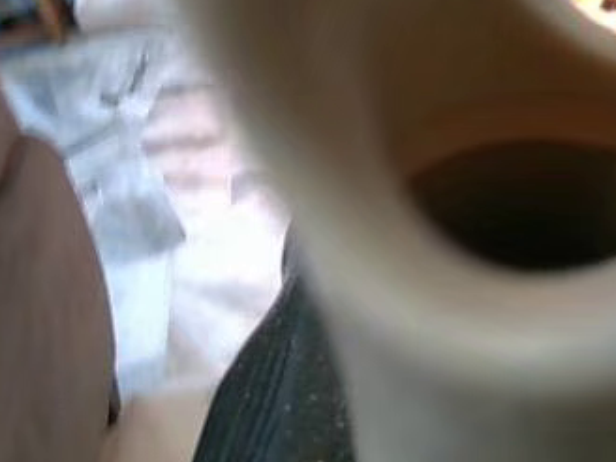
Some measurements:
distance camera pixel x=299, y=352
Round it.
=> 3 inches or so.
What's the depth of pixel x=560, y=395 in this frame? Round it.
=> Its depth is about 2 inches.
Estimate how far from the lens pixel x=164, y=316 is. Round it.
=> Roughly 48 inches from the viewpoint.
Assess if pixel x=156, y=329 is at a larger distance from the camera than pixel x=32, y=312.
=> Yes
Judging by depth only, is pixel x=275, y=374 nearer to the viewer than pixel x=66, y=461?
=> Yes
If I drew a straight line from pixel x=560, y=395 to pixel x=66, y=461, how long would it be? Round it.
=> The distance is about 35 inches.
